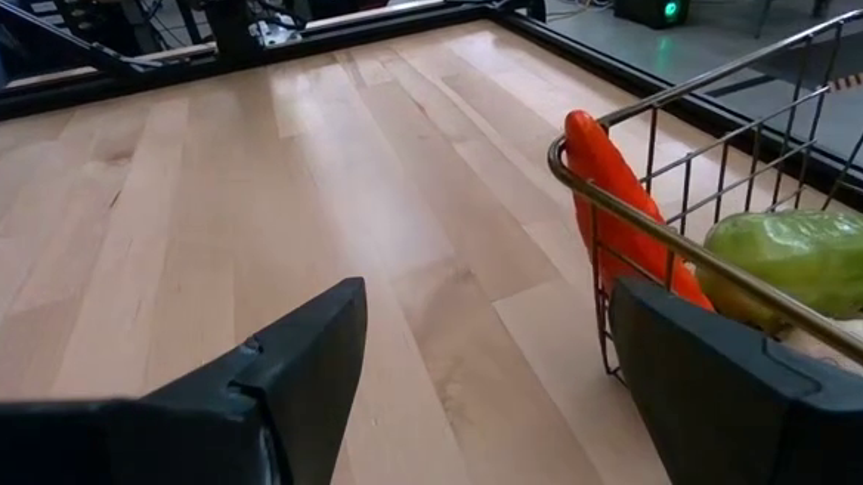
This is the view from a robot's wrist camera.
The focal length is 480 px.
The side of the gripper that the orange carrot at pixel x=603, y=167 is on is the right.
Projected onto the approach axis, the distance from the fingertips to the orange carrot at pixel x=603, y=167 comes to 5.4 centimeters.
